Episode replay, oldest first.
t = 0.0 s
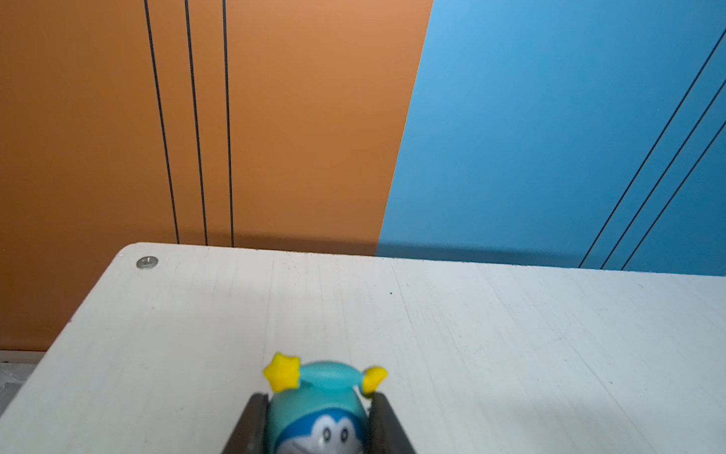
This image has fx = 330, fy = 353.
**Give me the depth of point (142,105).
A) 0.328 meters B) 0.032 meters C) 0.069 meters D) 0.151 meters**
A)

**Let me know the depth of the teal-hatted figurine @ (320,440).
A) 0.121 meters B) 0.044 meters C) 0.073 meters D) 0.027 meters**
C)

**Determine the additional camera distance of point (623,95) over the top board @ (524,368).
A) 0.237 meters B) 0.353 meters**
A)

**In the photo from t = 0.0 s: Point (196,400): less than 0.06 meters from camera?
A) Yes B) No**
B)

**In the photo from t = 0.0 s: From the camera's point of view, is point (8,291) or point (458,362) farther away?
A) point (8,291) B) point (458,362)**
A)

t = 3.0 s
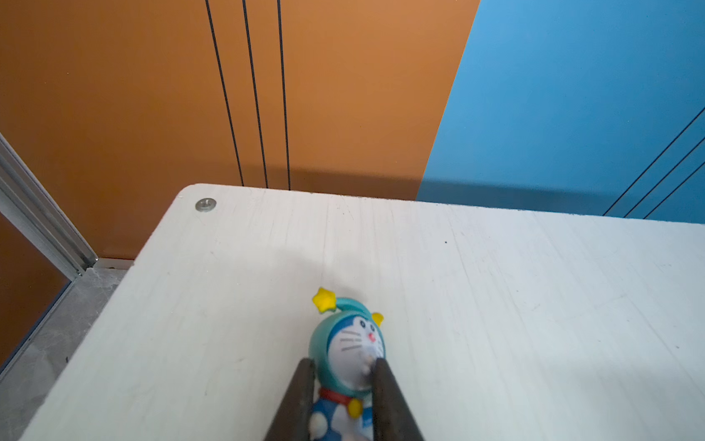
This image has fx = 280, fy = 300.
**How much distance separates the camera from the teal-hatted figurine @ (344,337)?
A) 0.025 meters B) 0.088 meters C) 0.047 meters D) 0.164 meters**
B)

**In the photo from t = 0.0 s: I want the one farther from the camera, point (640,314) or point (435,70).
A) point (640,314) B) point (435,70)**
B)

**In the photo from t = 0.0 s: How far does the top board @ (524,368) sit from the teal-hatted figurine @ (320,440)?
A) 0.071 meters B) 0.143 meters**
B)

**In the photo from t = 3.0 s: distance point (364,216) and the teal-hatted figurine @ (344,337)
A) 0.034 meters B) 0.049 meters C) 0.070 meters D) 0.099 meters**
D)

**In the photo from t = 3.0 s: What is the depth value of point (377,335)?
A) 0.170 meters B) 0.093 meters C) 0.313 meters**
B)

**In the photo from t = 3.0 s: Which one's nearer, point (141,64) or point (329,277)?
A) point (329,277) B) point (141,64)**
A)

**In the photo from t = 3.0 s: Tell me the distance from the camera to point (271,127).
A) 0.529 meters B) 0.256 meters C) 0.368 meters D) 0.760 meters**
C)

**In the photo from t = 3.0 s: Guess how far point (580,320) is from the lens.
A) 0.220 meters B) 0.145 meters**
B)

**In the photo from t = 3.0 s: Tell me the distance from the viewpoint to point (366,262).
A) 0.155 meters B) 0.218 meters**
A)

